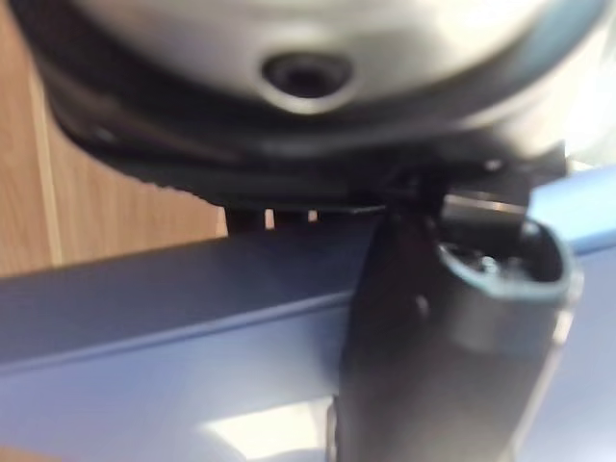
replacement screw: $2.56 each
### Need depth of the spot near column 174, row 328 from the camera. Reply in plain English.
In camera coordinates, the spot near column 174, row 328 has a depth of 8.3 centimetres.

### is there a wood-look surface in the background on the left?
yes, there is

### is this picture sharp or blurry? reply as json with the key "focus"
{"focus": "blurry"}

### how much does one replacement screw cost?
$2.56 each

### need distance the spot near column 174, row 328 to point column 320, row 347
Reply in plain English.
Taking depth into account, the spot near column 174, row 328 and point column 320, row 347 are 4.3 centimetres apart.

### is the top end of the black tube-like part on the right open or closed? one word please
open

